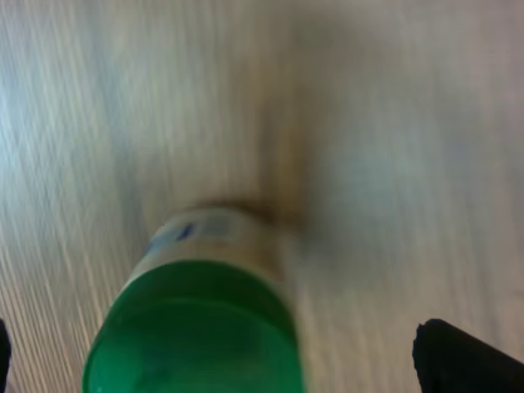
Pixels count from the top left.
How much lateral travel brings the tool tip in line with the ribbed green lid?
=> 0.8 cm to the left
What is the forward (approach-axis) distance from the jaw tips to the ribbed green lid?
=> 1.0 cm
Report the ribbed green lid's offset above or below the gripper's aim line in the gripper's own frame.
=> 1.6 cm down
